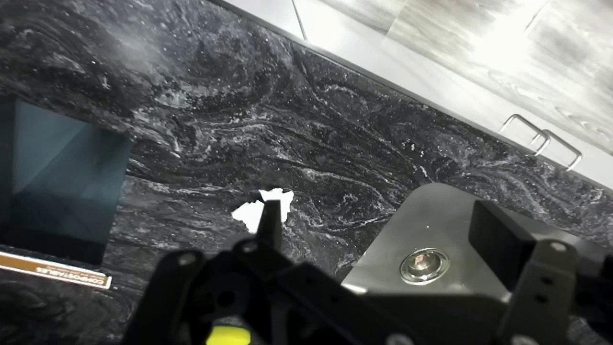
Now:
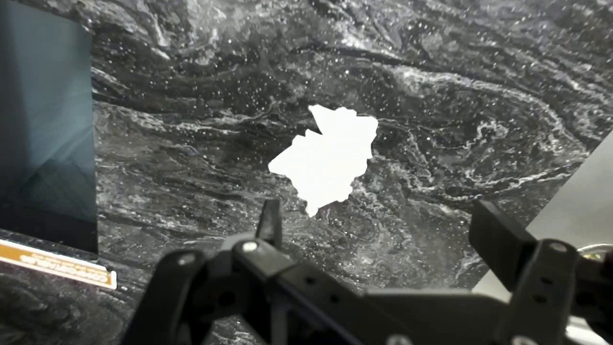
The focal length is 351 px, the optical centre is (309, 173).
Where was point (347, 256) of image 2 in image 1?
hidden
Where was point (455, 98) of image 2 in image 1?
[332, 183]
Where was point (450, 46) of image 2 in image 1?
[329, 161]
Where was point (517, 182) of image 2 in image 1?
[364, 222]
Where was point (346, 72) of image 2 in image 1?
[278, 169]
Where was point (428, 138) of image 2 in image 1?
[319, 201]
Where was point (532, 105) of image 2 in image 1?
[368, 188]
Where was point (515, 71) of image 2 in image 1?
[359, 173]
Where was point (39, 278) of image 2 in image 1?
[47, 283]
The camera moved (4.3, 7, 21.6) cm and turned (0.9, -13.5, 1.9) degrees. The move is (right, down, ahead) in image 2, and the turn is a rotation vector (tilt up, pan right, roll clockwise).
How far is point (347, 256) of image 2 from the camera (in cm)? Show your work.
Same point in image 1: hidden, so can't triangulate
Estimated depth ~ 33.3 cm
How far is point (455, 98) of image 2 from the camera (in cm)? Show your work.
Same point in image 1: (332, 183)
Lens distortion: small
With the camera's turn undone = (332, 183) rotated by (-0.9, 13.5, -1.9) degrees = (418, 187)
Disparity in y = 187 - 98 = 89 px
Pixels from centre = 187 - 173 = 14 px
Depth = (focal length * move down - pixels from centre * move ahead) / disparity = (351 * 7 - 14 * 21.6) / 89 = (2457 - 302.4) / 89 = 2154.6 / 89 = 24.2 cm
